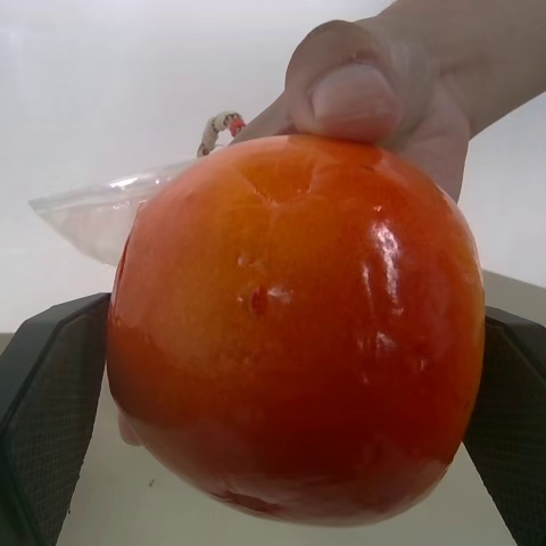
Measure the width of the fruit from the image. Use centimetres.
6.3
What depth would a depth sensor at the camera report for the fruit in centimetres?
6.4
